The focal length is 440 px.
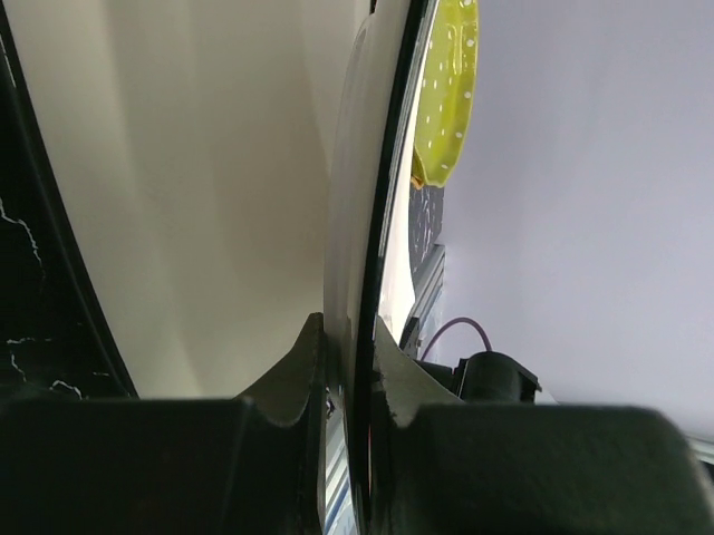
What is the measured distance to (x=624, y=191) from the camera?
61.2 cm

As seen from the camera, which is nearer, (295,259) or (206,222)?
(206,222)

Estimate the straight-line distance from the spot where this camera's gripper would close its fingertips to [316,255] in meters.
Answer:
0.132

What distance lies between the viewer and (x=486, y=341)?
79.6 centimetres

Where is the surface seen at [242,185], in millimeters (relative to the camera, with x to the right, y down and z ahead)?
(-52, -39, 194)

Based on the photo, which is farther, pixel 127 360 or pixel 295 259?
pixel 295 259

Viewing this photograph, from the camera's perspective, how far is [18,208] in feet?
0.354

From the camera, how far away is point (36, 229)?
4.44 inches

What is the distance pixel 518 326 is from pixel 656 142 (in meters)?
0.350

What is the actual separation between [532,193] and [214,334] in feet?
1.928

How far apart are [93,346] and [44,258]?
0.032 meters

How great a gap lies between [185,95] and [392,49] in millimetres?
99

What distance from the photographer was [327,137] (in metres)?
0.262

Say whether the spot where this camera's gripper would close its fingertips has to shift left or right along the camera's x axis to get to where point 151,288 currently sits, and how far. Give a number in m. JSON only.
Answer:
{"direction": "left", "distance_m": 0.071}

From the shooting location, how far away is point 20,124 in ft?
0.339

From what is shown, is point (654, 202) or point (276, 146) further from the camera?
point (654, 202)

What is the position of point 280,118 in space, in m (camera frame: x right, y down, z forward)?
(-0.039, -0.076, 0.215)

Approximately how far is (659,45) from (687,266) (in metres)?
0.311

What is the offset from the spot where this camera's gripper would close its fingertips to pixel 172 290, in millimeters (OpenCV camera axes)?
(-68, -12, 13)

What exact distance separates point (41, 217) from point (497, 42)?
2.025ft

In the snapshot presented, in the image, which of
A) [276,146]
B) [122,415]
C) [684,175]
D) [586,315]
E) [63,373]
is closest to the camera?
[122,415]

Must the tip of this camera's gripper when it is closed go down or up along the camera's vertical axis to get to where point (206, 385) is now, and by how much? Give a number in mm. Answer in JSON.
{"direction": "down", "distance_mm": 31}

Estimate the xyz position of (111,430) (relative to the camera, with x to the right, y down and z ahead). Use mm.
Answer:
(-19, 12, 32)

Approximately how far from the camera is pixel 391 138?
0.288ft

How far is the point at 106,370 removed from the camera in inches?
5.50

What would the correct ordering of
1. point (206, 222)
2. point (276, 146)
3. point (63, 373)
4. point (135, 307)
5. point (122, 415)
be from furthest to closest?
point (276, 146) → point (206, 222) → point (135, 307) → point (63, 373) → point (122, 415)

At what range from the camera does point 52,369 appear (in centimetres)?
12.3
